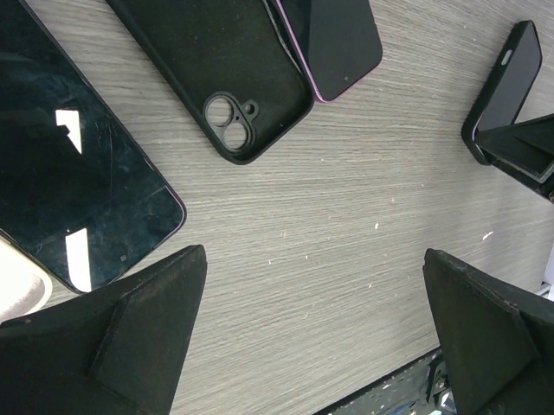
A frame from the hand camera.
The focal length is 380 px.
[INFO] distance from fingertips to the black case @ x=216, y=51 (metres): 0.13
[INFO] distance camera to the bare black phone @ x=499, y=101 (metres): 0.41
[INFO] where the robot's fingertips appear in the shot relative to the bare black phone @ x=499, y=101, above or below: below
